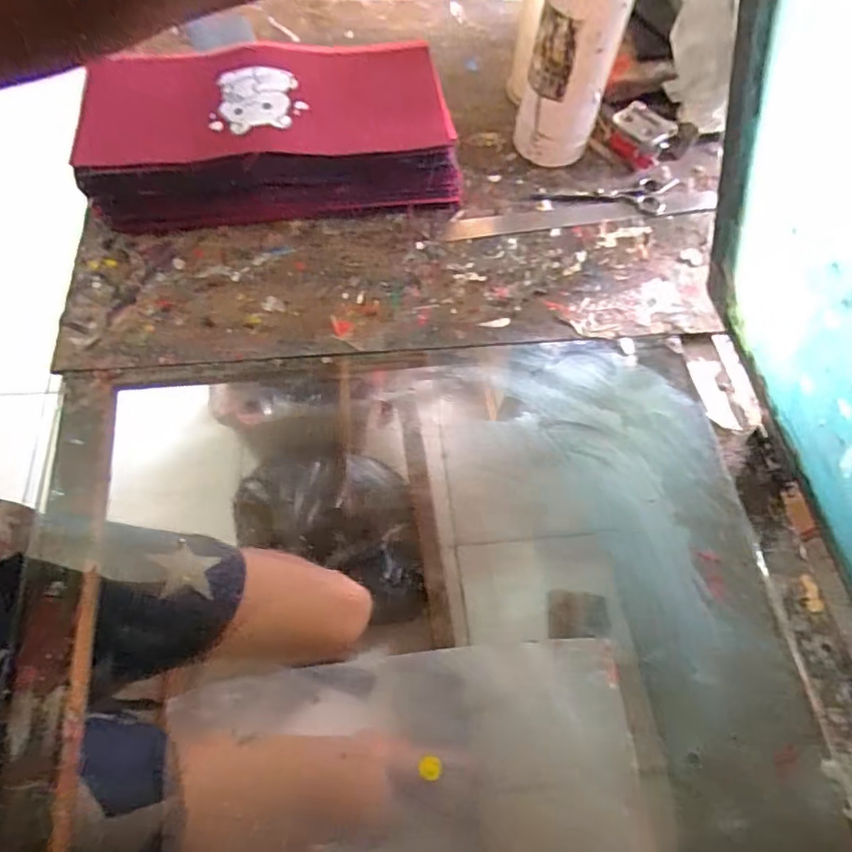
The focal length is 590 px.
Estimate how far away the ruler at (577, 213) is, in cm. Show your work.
Opposite edges: (445, 228), (716, 196)
Actual size ≈ 30.0 cm
Size in pixels = sqrt((716 - 445)^2 + (228 - 196)^2) = 273 px
Distance = focal length * actual size / size in pixels = 590 * 30.0 / 273 = 64.8 cm
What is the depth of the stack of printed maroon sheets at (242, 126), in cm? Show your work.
Opposite edges: (69, 156), (454, 124)
Actual size ≈ 40.4 cm
Size in pixels = sqrt((454 - 69)^2 + (156 - 124)^2) = 386 px
Distance = focal length * actual size / size in pixels = 590 * 40.4 / 386 = 61.8 cm
